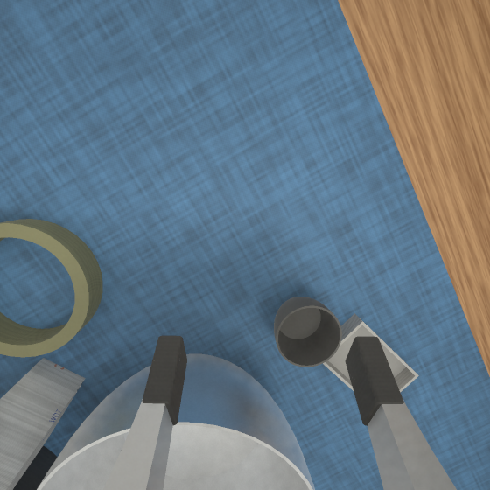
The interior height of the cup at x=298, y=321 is 0.029 m.
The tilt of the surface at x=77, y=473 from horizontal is 79°.
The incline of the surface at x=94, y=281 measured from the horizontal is 90°.
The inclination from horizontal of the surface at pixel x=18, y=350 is 0°.
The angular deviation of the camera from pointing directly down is 12°.
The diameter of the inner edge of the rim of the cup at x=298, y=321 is 0.044 m.
